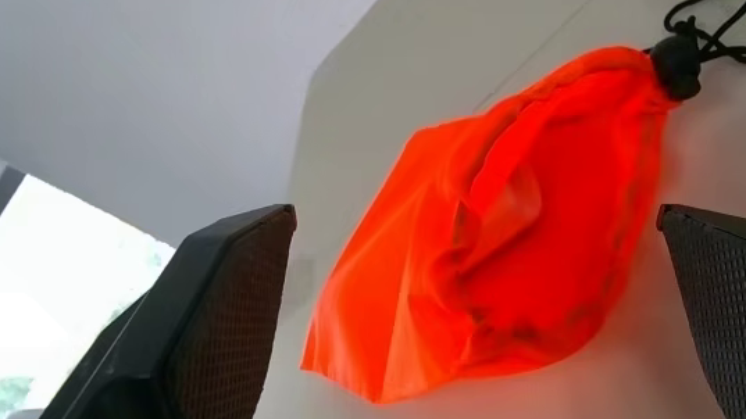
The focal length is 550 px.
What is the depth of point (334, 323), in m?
0.25
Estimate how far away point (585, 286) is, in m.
0.17
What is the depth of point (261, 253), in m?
0.08
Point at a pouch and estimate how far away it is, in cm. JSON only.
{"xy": [511, 225], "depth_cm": 16.6}
